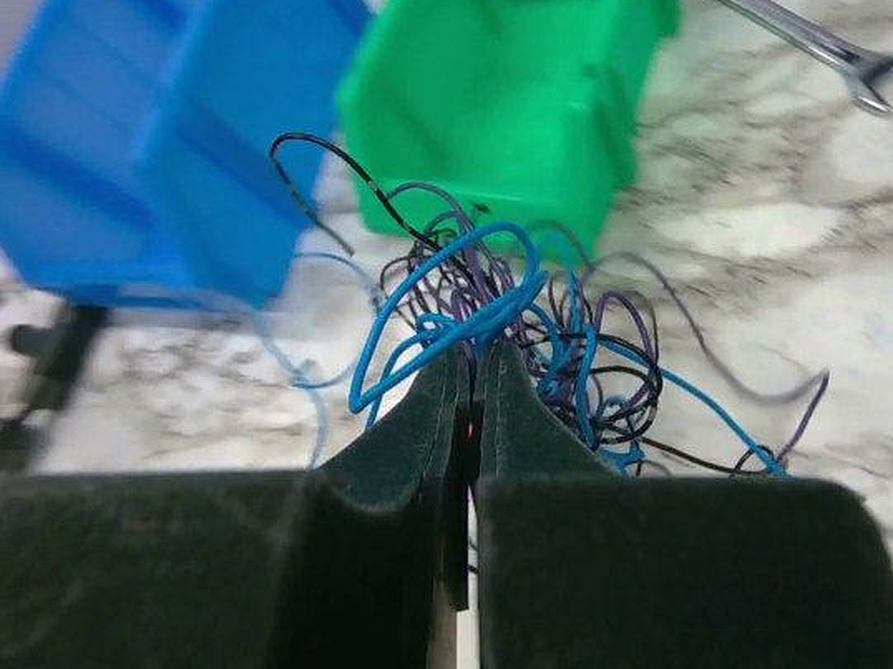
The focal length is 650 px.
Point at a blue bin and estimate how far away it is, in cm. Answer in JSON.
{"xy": [195, 34], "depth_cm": 29.5}
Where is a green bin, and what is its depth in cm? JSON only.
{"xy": [493, 87], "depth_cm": 36.3}
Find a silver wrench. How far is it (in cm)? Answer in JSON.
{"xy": [862, 67], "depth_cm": 28.7}
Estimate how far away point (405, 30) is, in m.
0.31
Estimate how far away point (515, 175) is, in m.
0.33
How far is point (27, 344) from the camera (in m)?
0.40
